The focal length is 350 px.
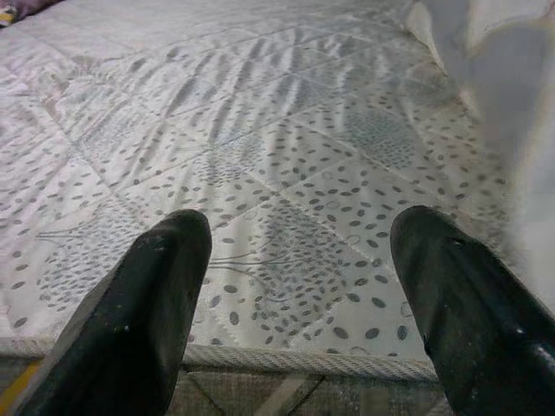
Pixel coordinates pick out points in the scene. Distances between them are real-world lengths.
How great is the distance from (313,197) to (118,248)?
15.4 centimetres

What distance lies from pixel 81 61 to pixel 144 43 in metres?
0.121

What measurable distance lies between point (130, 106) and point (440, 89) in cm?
39.0

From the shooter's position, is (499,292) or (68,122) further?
(68,122)

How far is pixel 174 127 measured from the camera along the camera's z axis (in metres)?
0.397

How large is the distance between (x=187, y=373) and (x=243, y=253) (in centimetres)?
8.3

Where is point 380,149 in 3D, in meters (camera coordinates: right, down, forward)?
(0.096, -0.056, 0.340)

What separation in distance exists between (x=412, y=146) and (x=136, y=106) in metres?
0.338

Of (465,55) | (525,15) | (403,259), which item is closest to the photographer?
(403,259)

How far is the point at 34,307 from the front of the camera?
0.743ft

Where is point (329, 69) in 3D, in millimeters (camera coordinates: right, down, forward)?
(71, -196, 502)

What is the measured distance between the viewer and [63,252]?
26.1cm

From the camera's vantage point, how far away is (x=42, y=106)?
1.579 ft

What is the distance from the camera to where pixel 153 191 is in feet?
1.014

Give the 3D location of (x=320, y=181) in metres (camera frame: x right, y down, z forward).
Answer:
(0.035, -0.022, 0.304)

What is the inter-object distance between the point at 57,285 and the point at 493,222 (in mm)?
309

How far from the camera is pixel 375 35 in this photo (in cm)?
61.1

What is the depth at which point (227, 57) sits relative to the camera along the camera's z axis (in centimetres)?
57.4

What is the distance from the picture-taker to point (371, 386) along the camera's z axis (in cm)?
18.3

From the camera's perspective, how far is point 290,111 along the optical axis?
410mm

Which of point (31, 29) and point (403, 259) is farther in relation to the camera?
point (31, 29)

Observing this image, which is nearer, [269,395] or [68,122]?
[269,395]

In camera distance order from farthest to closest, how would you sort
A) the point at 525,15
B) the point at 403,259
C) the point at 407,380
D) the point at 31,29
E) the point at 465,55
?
the point at 31,29 → the point at 465,55 → the point at 525,15 → the point at 407,380 → the point at 403,259
